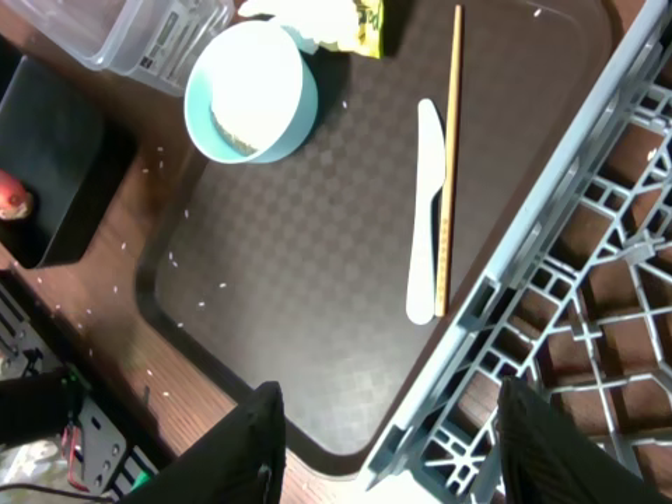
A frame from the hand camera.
Question: How far must the arm move sideways so the gripper is aligned with the light blue bowl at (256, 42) (inches)?
Answer: left 4.4 inches

Question: Distance from the jaw tips to the light blue bowl along the approach axis (inches)?
Answer: roughly 13.7 inches

Question: Would you say the end effector should go up or down, in its camera view, to point directly at the light blue bowl?
Answer: up

